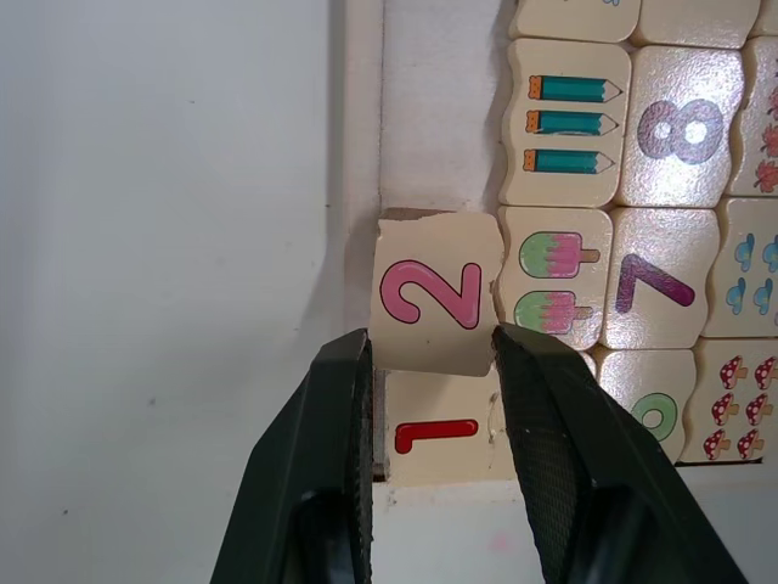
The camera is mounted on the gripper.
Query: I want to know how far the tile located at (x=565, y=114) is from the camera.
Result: Roughly 10.6 cm from the viewpoint.
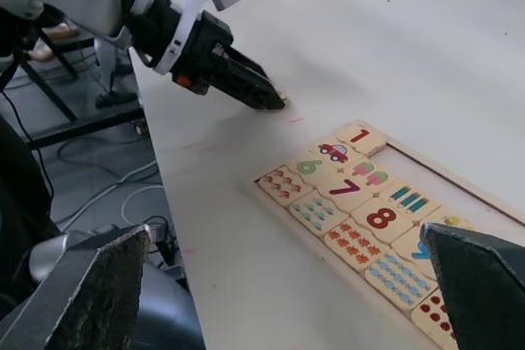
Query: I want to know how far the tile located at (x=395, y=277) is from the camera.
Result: Roughly 23.7 cm from the viewpoint.
